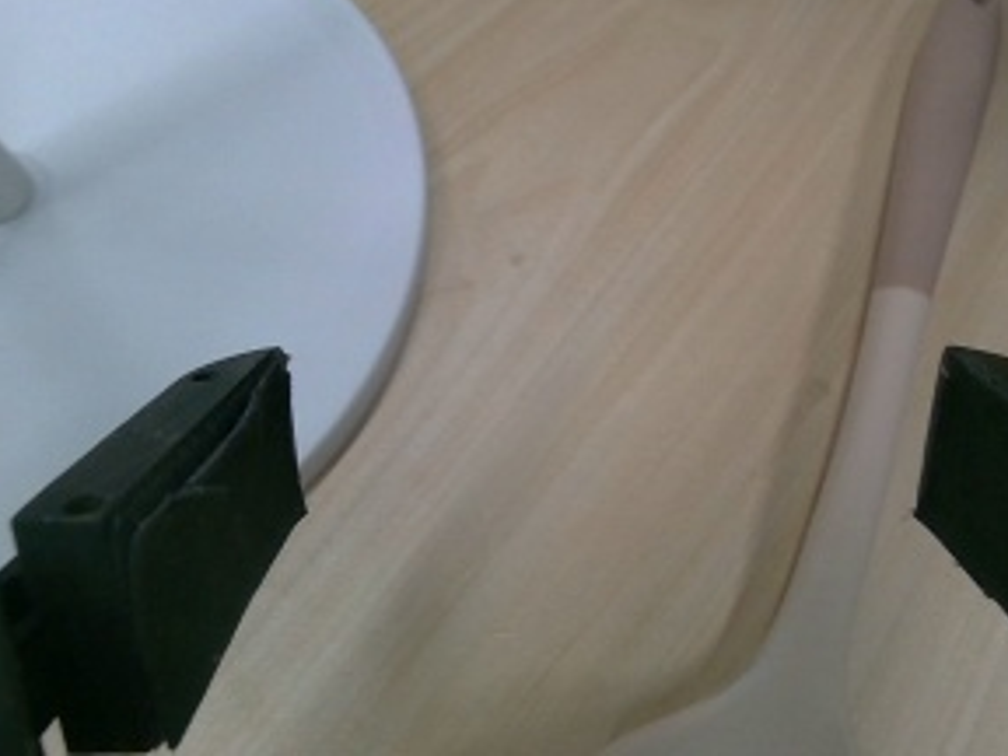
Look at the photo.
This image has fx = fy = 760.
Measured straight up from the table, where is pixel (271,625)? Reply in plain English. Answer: It's 0.0 cm up.
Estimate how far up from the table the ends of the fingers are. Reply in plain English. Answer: I'd estimate 7.1 cm.
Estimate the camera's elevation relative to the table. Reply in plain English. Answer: The camera is at 17.7 cm.
